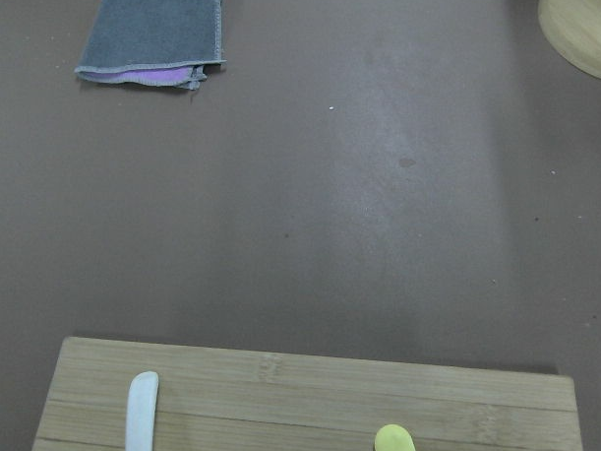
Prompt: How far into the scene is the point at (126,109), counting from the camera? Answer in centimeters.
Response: Close to 40.5 cm.

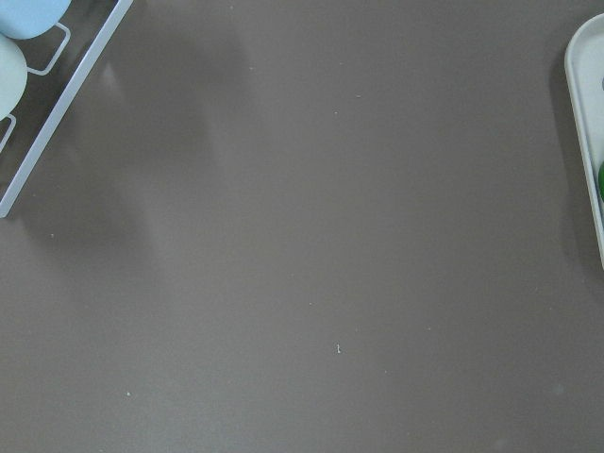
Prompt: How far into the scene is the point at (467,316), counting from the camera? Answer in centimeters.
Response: Close to 35.6 cm.

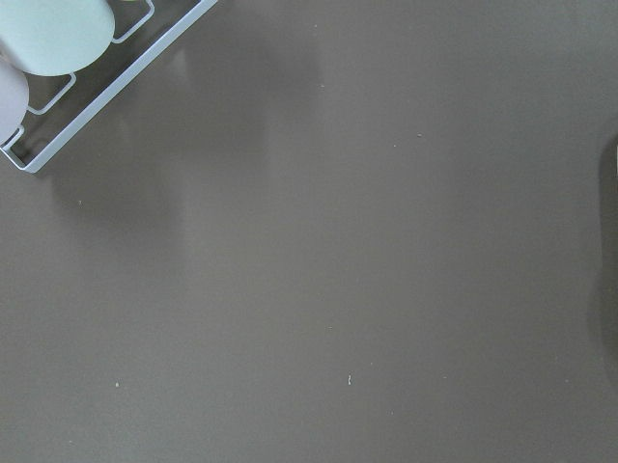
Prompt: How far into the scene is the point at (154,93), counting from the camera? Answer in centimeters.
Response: Close to 37.8 cm.

